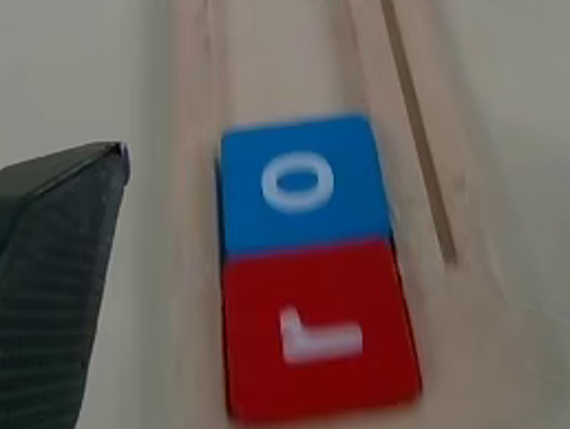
Please give distance of the spot at 32,275 from the spot at 529,299. Answer in mm. Just the number.

94

what depth is the spot at 414,242 at
Answer in mm. Just the number.

157

Give the depth of the spot at 529,299 relative to the camera. Answer in mm. Just the number.

146

Is the spot at 32,275 at a shallower depth than the spot at 301,290? (yes/no)

Yes.

